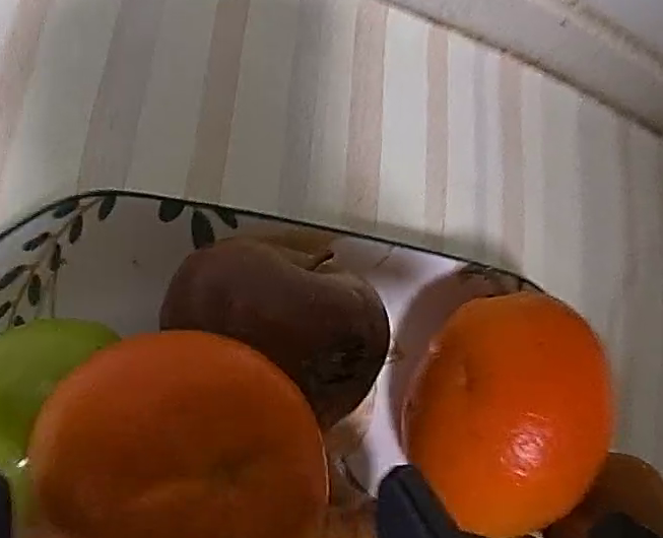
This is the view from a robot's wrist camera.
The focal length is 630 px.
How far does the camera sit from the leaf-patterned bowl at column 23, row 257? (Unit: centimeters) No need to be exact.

~17 cm.

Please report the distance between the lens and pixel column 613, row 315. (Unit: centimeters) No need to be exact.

~31 cm.

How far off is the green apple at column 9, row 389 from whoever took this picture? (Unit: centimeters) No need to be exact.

~14 cm.

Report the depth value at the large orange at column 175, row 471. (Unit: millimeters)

~103 mm.

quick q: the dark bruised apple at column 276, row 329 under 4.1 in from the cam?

No.

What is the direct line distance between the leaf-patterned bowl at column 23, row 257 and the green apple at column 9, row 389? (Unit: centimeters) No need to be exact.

~5 cm.

